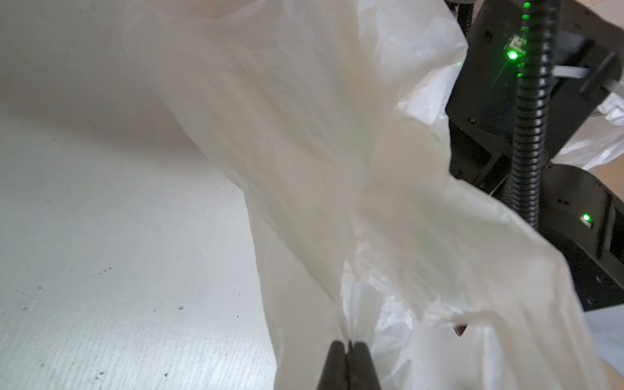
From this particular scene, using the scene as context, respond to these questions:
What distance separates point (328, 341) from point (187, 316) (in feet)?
0.39

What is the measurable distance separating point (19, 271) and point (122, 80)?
0.398 ft

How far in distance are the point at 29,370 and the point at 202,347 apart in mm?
93

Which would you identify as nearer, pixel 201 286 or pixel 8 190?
pixel 8 190

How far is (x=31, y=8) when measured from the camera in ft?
0.63

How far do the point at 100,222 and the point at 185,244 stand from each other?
5.2 cm

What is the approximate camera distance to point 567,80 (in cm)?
10.7

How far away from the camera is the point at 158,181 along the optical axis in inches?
8.88

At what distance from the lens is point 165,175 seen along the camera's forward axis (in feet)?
0.75

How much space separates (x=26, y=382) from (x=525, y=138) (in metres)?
0.28

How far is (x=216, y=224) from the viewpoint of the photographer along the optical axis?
0.25 meters

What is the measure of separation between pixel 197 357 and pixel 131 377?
0.134ft

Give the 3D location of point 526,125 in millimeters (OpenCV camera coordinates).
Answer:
(74, -22, 91)

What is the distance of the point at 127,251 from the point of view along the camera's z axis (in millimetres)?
216

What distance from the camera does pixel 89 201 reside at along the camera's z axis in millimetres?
205

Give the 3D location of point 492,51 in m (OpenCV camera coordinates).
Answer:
(0.074, -0.055, 0.110)

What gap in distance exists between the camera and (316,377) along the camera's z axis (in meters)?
0.19

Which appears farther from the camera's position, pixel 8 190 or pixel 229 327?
pixel 229 327

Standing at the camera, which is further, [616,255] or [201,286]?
[201,286]

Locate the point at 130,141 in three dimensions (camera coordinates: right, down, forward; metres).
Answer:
(-0.121, -0.034, 0.217)

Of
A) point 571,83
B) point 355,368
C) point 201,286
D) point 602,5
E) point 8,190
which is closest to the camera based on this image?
point 355,368

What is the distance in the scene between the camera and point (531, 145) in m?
0.09

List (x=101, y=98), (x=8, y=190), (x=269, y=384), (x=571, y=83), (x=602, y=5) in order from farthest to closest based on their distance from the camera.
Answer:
(x=602, y=5) > (x=269, y=384) > (x=101, y=98) > (x=8, y=190) > (x=571, y=83)
